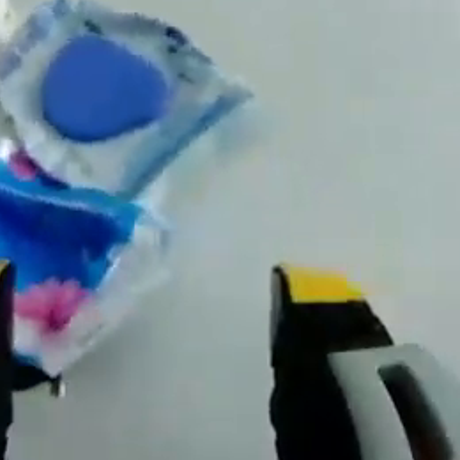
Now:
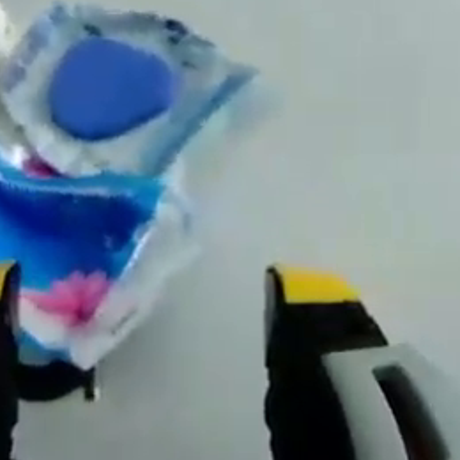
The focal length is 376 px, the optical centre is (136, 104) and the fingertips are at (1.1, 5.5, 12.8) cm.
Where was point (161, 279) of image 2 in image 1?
[133, 296]
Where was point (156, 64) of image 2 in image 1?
[153, 72]
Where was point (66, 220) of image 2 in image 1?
[47, 228]
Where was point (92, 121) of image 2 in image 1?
[83, 122]
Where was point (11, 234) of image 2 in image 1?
out of view
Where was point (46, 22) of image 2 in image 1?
[47, 13]
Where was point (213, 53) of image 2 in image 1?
[209, 70]
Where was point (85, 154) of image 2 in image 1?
[71, 155]
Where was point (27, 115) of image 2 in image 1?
[18, 107]
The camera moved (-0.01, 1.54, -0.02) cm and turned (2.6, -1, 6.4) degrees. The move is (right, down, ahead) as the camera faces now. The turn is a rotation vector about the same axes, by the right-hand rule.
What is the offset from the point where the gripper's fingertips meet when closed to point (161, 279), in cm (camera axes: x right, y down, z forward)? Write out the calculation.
Same point in image 1: (133, 296)
Lens distortion: too large to triangulate
Depth ~ 13.0 cm
Right of the camera ~ 0.9 cm
Down from the camera ~ 6.6 cm
From the fingertips = (right, down, depth) - fingertips = (0.9, 6.6, 13.0) - (1.1, 5.5, 12.8) = (-0.2, 1.1, 0.2) cm
Between the fingers? maybe
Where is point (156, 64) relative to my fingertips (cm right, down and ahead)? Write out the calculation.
Same point in image 1: (153, 72)
Lens distortion: small
Without the rotation = (153, 72) rotated by (-2.6, 1, -6.4) degrees = (157, 87)
Shift in y = 87 - 64 = 23 px
Pixels from centre = 87 - 104 = -17 px
Depth = (focal length * move down - pixels from centre * move ahead) / shift = (376 * 1.54 - (-17) * (-0.02)) / 23 = (579.04 - 0.34) / 23 = 578.7 / 23 = 25.2 cm
Right of the camera = (x - centre x) * depth / focal length = (156 - 136) * 25.2 / 376 = 1.3 cm
Down from the camera = (y - centre y) * depth / focal length = (64 - 104) * 25.2 / 376 = -2.7 cm
From the fingertips = (right, down, depth) - fingertips = (1.3, -2.7, 25.2) - (1.1, 5.5, 12.8) = (0.2, -8.2, 12.4) cm
Between the fingers? no
